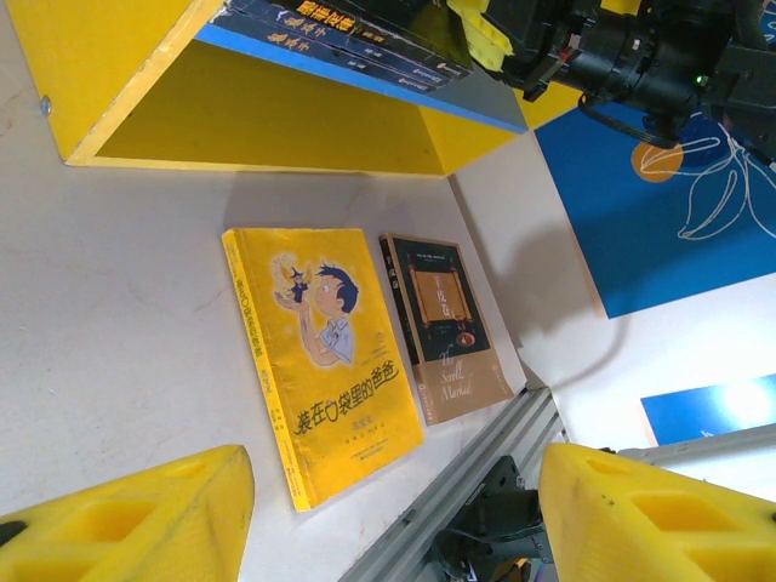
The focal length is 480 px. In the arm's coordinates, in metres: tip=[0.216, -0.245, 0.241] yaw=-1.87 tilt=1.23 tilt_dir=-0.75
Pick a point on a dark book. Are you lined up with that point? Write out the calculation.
Dark book: pixel (421, 30)
Spot straight below the gripper: (16, 541)
Error right in the image ≈ 0.063 m
Error up in the image ≈ 0.277 m
Image right, in the arm's axes = (cos(yaw), sin(yaw)) = (cos(-1.87), sin(-1.87)) = (-0.295, -0.956)
Image up, in the arm's axes = (-sin(yaw), cos(yaw)) = (0.956, -0.295)
Move = error right × image right + error up × image up = 0.063 × (-0.295, -0.956) + 0.277 × (0.956, -0.295) = (0.246, -0.142) m
Goal = tip + move = (0.216, -0.245) + (0.246, -0.142) = (0.462, -0.387) m
Length of the move = √(0.246² + (-0.142)²) = 0.284 m
Lined up (within 0.02 m)? 0.284 ≥ 0.02, so no
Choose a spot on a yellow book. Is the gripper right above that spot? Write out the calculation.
Yellow book: pixel (332, 376)
Spot straight below the gripper: (16, 541)
Error right in the image ≈ 0.168 m
Error up in the image ≈ 0.127 m
Image right, in the arm's axes = (cos(yaw), sin(yaw)) = (cos(-1.87), sin(-1.87)) = (-0.295, -0.956)
Image up, in the arm's axes = (-sin(yaw), cos(yaw)) = (0.956, -0.295)
Move = error right × image right + error up × image up = 0.168 × (-0.295, -0.956) + 0.127 × (0.956, -0.295) = (0.072, -0.198) m
Goal = tip + move = (0.216, -0.245) + (0.072, -0.198) = (0.288, -0.443) m
Length of the move = √(0.072² + (-0.198)²) = 0.211 m
Lined up (within 0.02 m)? 0.211 ≥ 0.02, so no
